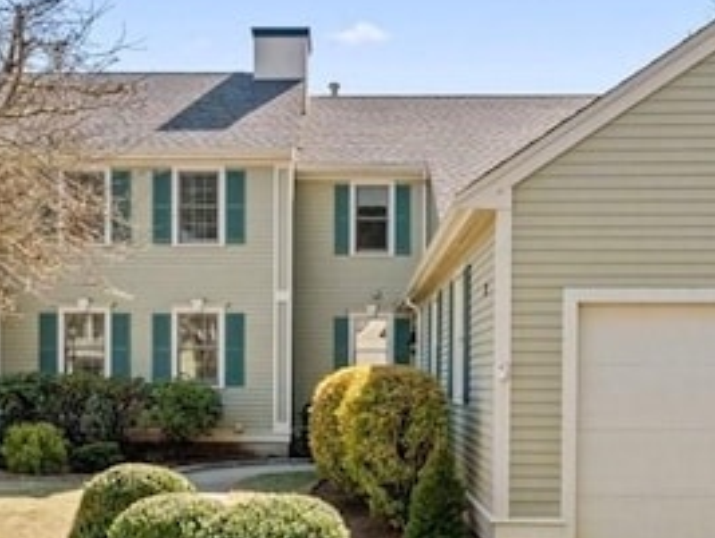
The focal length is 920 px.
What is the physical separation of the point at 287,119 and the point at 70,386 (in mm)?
7022

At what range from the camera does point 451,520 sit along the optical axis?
7.36 metres

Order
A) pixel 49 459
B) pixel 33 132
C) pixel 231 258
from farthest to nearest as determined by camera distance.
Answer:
pixel 231 258 > pixel 49 459 > pixel 33 132

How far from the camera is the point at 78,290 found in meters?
17.4

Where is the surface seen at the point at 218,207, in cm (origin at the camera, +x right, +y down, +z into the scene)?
(-270, -113, 1794)

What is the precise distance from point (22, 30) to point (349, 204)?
13077 mm

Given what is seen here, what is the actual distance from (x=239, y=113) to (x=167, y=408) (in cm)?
648

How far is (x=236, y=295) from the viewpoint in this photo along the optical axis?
17.7 m

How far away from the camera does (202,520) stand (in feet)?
17.6

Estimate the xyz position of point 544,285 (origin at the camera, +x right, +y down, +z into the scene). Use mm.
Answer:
(1570, 162, 7916)

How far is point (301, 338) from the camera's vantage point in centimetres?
1851

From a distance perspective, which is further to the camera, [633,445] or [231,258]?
[231,258]

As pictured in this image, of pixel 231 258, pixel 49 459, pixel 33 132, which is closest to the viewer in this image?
pixel 33 132

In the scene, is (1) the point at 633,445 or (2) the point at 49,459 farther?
(2) the point at 49,459

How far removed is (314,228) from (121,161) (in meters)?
3.95

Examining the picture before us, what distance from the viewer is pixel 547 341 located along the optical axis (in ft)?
25.8

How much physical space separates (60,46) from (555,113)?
1658cm

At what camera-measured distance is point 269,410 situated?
57.5 feet

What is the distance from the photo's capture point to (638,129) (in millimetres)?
8064

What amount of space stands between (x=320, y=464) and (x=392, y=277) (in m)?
7.11

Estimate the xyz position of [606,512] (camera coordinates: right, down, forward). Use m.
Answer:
(2.11, 2.09, 7.75)

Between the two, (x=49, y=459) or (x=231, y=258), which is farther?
(x=231, y=258)

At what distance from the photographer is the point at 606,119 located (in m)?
8.05
